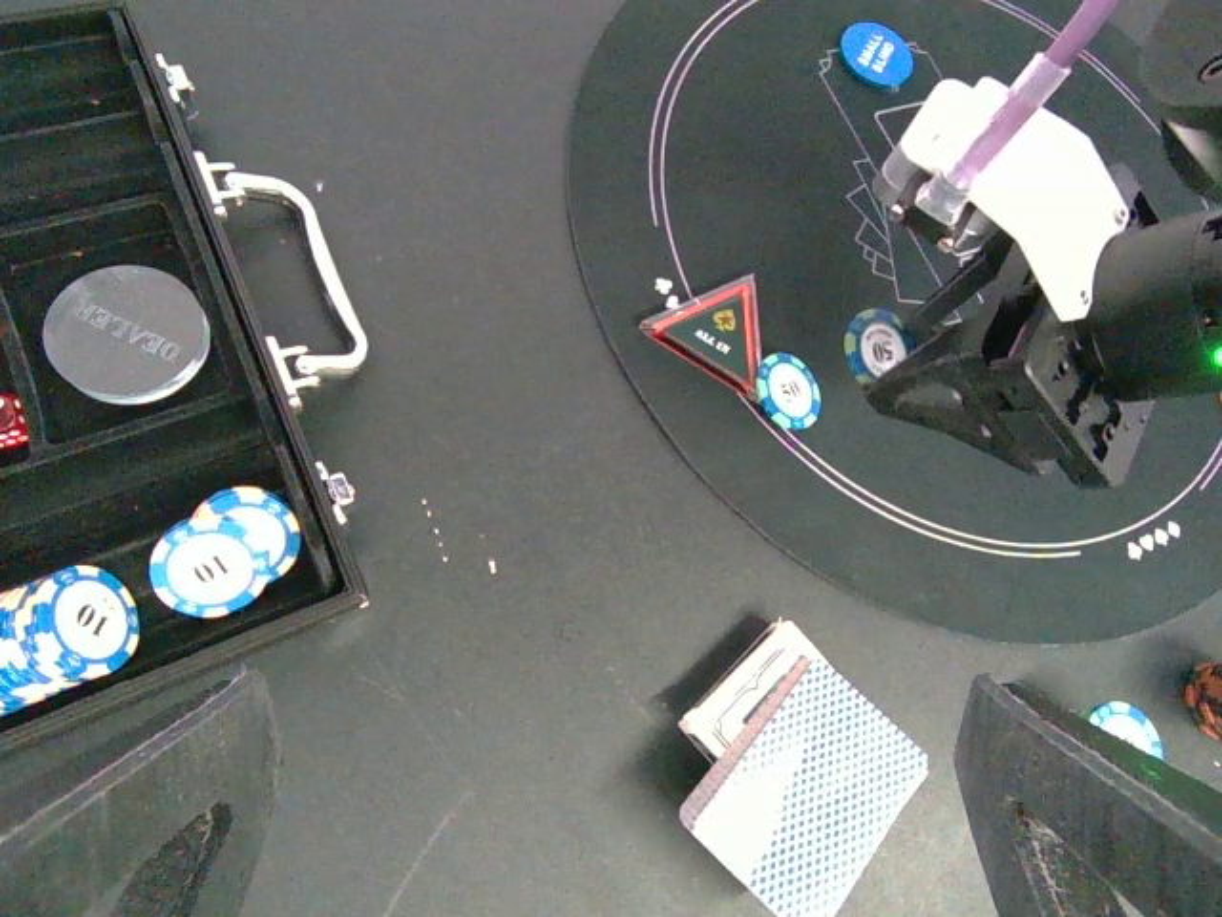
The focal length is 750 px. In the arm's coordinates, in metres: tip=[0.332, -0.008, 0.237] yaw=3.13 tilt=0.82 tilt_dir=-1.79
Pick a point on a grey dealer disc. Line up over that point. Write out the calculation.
Grey dealer disc: pixel (125, 329)
Spot straight below the gripper: (503, 731)
Gap right in the picture ≈ -0.167 m
Gap up in the picture ≈ 0.155 m
Picture right, in the arm's axes = (cos(yaw), sin(yaw)) = (cos(3.13), sin(3.13)) = (-1.000, 0.012)
Picture up, in the arm's axes = (-sin(yaw), cos(yaw)) = (-0.012, -1.000)
Move = gap right × picture right + gap up × picture up = -0.167 × (-1.000, 0.012) + 0.155 × (-0.012, -1.000) = (0.165, -0.157) m
Target = tip + move = (0.332, -0.008) + (0.165, -0.157) = (0.497, -0.165) m
Length of the move = √(0.165² + (-0.157)²) = 0.228 m
Lined up already (within 0.02 m)? 0.228 ≥ 0.02, so no
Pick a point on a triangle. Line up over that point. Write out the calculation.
Triangle: pixel (711, 329)
Spot straight below the gripper: (503, 731)
Gap right in the picture ≈ 0.092 m
Gap up in the picture ≈ 0.192 m
Picture right, in the arm's axes = (cos(yaw), sin(yaw)) = (cos(3.13), sin(3.13)) = (-1.000, 0.012)
Picture up, in the arm's axes = (-sin(yaw), cos(yaw)) = (-0.012, -1.000)
Move = gap right × picture right + gap up × picture up = 0.092 × (-1.000, 0.012) + 0.192 × (-0.012, -1.000) = (-0.094, -0.191) m
Target = tip + move = (0.332, -0.008) + (-0.094, -0.191) = (0.238, -0.199) m
Length of the move = √((-0.094)² + (-0.191)²) = 0.213 m
Lined up already (within 0.02 m)? 0.213 ≥ 0.02, so no
